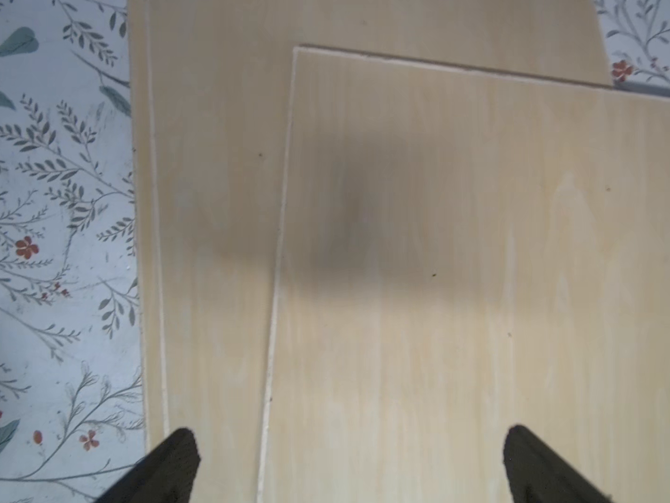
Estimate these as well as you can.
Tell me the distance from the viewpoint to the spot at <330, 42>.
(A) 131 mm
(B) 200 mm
(B) 200 mm
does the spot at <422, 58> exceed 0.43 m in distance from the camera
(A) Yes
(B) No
(B) No
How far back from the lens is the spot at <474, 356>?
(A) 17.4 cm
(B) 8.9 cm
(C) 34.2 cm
(A) 17.4 cm
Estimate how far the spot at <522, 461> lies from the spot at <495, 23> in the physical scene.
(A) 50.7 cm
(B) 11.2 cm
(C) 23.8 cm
(C) 23.8 cm
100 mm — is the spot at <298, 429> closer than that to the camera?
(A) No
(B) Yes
(A) No
